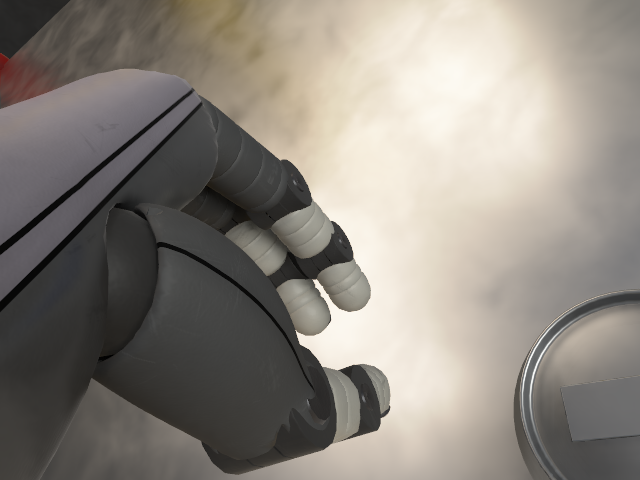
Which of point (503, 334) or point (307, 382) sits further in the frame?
point (503, 334)

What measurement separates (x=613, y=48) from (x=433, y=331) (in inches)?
7.06

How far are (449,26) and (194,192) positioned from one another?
0.316 metres

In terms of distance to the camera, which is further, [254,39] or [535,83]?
[254,39]

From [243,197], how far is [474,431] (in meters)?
0.165

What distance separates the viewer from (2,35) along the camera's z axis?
162.2cm

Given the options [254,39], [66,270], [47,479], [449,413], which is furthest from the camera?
[254,39]

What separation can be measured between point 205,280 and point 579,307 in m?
0.111

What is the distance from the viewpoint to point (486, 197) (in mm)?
296

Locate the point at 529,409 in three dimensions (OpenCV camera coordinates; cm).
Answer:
(5.6, 4.5, 14.6)

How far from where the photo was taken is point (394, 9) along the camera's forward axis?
412 mm

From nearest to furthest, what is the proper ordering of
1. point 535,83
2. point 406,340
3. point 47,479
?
point 406,340, point 535,83, point 47,479

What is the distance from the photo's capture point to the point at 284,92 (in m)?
0.444

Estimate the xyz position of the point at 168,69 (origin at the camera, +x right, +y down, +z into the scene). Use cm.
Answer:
(-16.1, -18.1, 58.1)

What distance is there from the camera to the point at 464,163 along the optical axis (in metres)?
0.314

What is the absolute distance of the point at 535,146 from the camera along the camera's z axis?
293 millimetres

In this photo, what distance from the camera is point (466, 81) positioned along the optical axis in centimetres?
34.1

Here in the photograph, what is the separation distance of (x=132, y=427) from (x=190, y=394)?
0.324m

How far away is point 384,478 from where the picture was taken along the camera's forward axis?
26.0cm

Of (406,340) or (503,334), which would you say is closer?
(503,334)

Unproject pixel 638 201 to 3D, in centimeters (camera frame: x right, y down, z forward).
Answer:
(14.6, -1.8, 25.1)

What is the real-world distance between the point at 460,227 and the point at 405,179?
0.174 ft

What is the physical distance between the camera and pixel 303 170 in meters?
0.389
